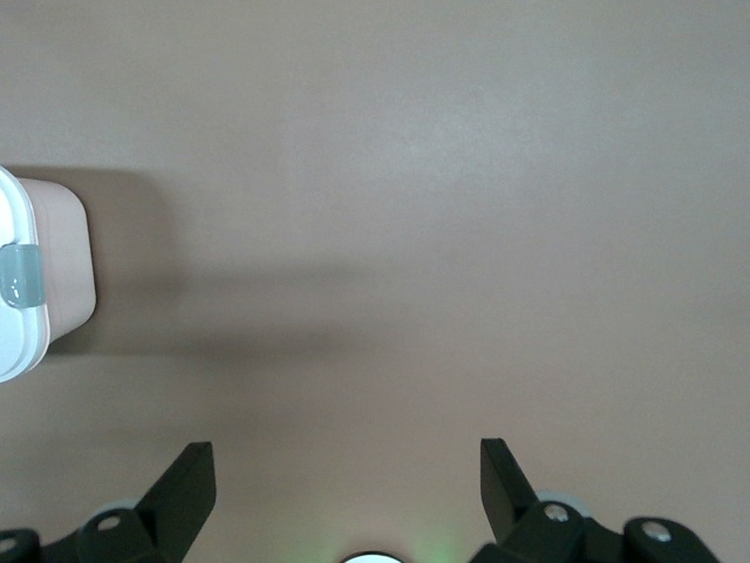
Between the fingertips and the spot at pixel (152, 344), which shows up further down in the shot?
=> the fingertips
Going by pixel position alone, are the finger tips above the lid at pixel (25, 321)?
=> no
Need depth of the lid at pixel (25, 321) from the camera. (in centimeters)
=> 42.5 centimetres
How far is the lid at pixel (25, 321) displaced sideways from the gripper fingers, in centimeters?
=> 32.1 centimetres to the left
